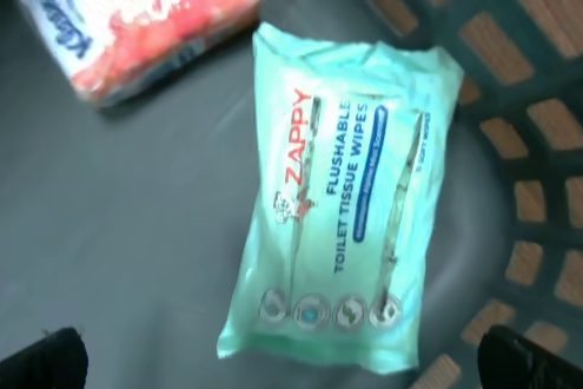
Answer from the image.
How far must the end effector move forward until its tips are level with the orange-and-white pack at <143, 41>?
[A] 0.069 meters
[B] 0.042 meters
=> [A]
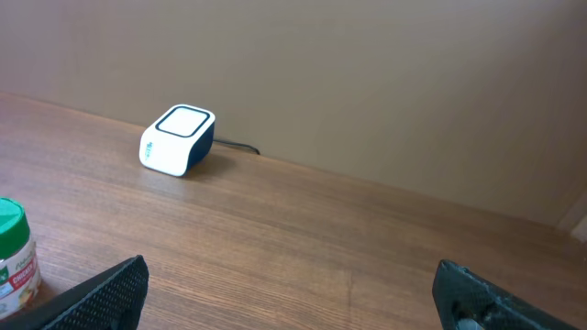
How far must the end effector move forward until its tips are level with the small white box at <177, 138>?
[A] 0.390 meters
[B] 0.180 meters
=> [A]
